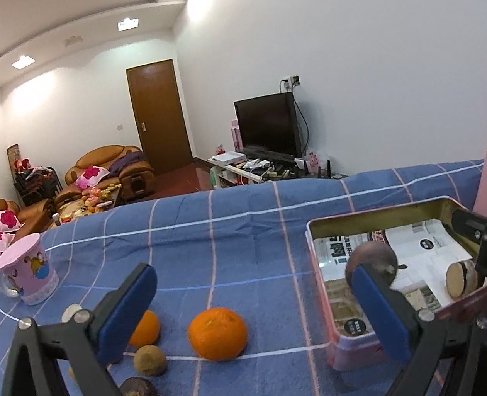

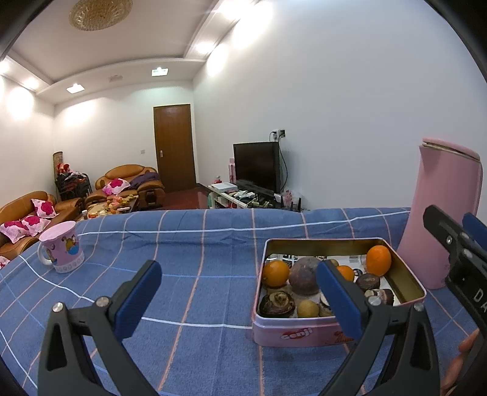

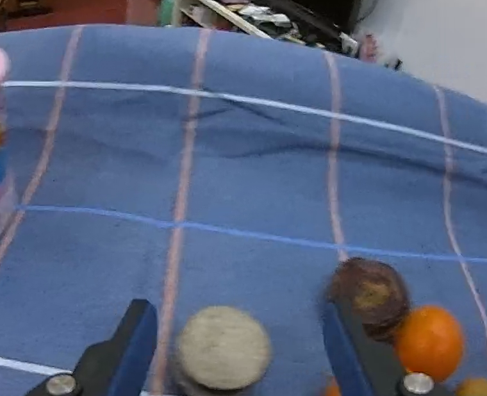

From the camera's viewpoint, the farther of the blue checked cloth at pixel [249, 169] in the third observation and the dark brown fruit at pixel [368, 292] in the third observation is the blue checked cloth.
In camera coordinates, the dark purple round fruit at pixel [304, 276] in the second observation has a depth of 8.0in.
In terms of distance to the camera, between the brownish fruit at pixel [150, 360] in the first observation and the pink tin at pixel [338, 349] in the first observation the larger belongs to the brownish fruit.
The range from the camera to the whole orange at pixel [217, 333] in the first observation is 6.1in.
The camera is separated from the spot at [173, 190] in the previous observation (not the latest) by 169.2in.
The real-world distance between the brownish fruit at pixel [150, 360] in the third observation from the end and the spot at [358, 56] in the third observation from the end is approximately 54.9in.
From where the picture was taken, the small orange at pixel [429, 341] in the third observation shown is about 5.9in away.
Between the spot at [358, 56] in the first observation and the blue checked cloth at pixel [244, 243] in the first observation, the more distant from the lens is the spot at [358, 56] in the first observation.
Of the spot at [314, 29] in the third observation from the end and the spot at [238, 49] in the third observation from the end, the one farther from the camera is the spot at [238, 49] in the third observation from the end.
